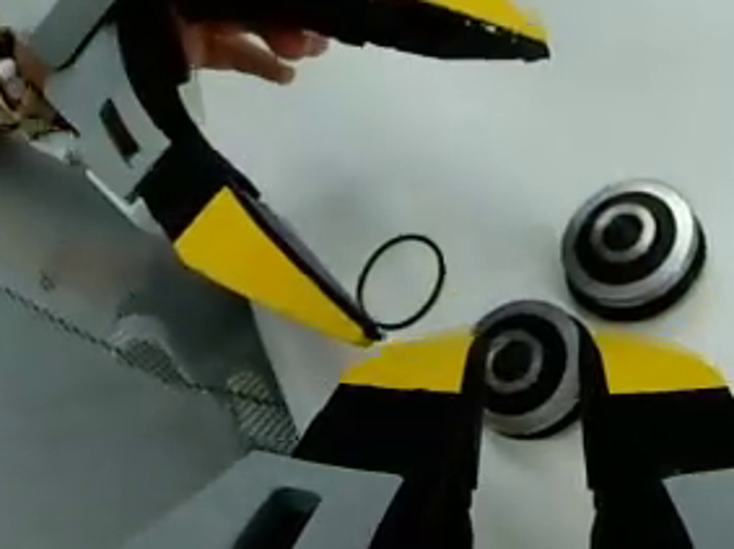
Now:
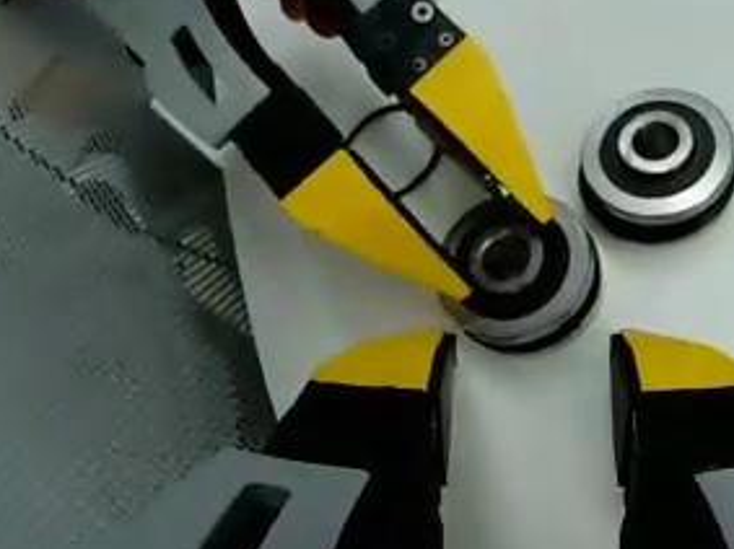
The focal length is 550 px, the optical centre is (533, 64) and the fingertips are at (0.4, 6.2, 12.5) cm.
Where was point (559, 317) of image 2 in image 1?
[563, 406]
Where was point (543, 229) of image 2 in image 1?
[539, 329]
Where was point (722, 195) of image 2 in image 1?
[693, 264]
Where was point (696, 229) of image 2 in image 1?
[674, 300]
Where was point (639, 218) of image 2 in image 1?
[621, 302]
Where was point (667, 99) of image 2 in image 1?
[628, 190]
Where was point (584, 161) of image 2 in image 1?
[567, 264]
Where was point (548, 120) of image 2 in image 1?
[533, 234]
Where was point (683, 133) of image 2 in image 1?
[646, 219]
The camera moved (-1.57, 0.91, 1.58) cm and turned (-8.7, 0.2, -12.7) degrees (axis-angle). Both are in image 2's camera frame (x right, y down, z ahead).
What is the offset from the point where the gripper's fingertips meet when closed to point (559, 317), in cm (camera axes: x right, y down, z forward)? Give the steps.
Match in image 1: (563, 406)
Lens distortion: too large to triangulate
Depth: about 12.1 cm
Right of the camera: about 0.6 cm
Down from the camera: about 6.0 cm
From the fingertips = (right, down, depth) - fingertips = (0.6, 6.0, 12.1) - (0.4, 6.2, 12.5) = (0.2, -0.2, -0.4) cm
Is that point where the fingertips would close? yes
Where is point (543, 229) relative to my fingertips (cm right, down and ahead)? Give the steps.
Match in image 1: (539, 329)
Lens distortion: too large to triangulate
Depth: about 13.2 cm
Right of the camera = (x - centre x) * depth / focal length = (543 - 533) * 13.2 / 550 = 0.2 cm
Down from the camera = (y - centre y) * depth / focal length = (229 - 64) * 13.2 / 550 = 4.0 cm
From the fingertips = (right, down, depth) - fingertips = (0.2, 4.0, 13.2) - (0.4, 6.2, 12.5) = (-0.2, -2.2, 0.7) cm
Is that point where the fingertips would close? no
